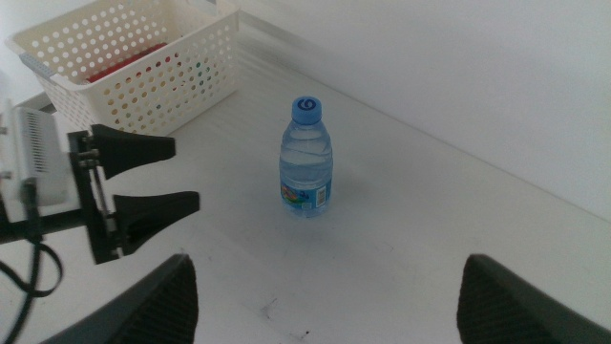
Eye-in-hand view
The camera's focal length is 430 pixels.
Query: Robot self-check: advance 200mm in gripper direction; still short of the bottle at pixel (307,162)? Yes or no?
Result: Yes
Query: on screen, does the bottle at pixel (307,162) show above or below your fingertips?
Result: Above
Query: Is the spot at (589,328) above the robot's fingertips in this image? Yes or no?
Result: No
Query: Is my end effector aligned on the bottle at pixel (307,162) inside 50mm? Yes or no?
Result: No
